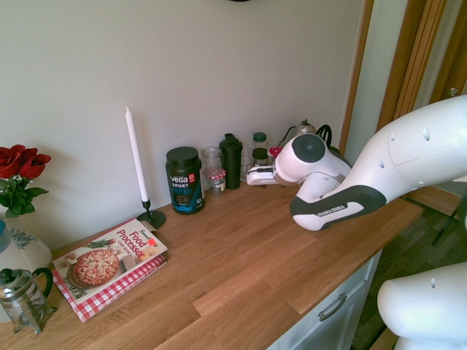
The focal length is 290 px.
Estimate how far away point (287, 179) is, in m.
0.71
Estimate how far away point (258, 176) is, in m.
0.76
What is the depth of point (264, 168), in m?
0.77
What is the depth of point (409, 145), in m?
0.45
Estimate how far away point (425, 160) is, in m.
0.45
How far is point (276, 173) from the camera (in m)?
0.73
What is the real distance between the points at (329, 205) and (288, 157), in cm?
13.3
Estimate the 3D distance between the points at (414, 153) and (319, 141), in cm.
19.0
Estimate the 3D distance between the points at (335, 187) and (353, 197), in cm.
6.8
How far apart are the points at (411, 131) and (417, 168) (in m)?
0.06
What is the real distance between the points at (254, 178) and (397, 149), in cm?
36.6
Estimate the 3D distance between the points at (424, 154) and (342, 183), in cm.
19.7
